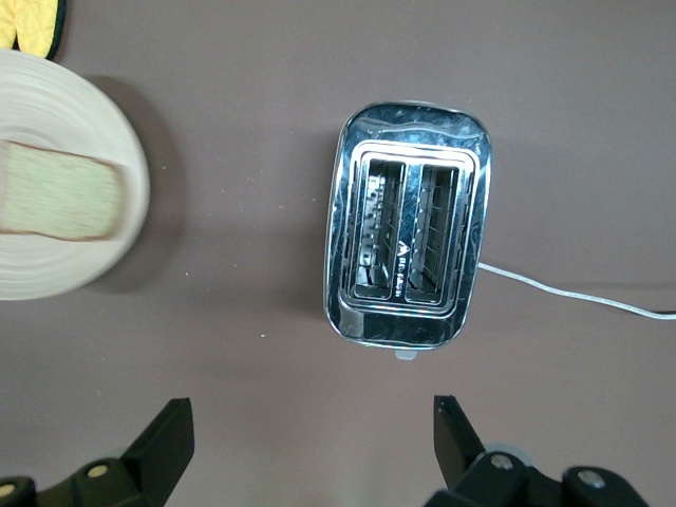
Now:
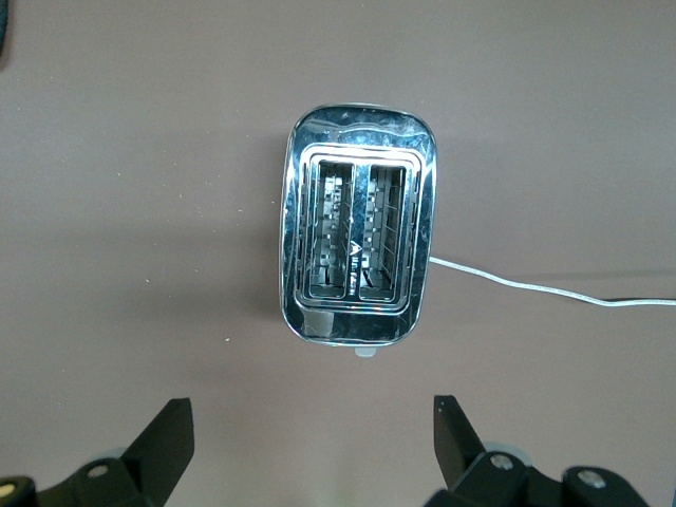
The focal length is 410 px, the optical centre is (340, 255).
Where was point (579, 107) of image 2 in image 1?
[636, 109]
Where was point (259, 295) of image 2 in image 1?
[296, 292]
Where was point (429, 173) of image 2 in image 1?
[483, 175]
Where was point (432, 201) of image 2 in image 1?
[484, 203]
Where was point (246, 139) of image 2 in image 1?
[290, 136]
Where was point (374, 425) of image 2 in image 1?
[406, 429]
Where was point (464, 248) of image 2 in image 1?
[507, 253]
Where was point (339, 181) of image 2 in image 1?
[383, 180]
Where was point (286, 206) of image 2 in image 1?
[335, 204]
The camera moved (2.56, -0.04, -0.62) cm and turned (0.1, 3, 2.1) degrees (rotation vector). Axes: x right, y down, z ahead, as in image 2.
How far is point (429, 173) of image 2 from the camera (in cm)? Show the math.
In image 1: (483, 175)
Lens distortion: small
Corrected for the turn = (483, 175) rotated by (-0.1, -3, -2.1) degrees = (456, 172)
Disparity in x = 456 - 429 = 27 px
Pixels from centre = 456 - 340 = 116 px
Depth = (focal length * move right - pixels from centre * move ahead) / disparity = (410 * 2.56 - 116 * (-0.62)) / 27 = (1049.6 - (-71.92)) / 27 = 1121.52 / 27 = 41.5 cm
